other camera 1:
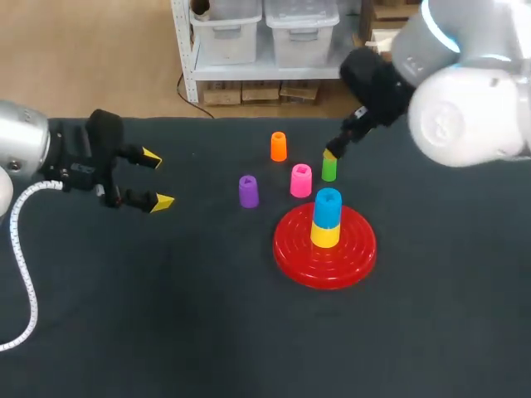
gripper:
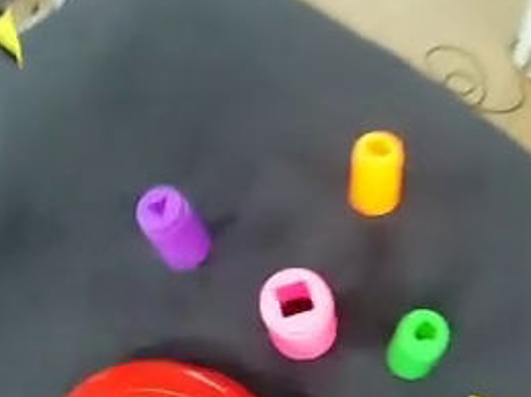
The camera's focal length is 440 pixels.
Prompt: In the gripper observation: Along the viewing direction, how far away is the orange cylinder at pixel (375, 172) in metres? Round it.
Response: 0.26

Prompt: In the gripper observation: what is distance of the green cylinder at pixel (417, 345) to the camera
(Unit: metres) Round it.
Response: 0.21

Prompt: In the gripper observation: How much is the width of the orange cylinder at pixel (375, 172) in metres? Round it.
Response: 0.03

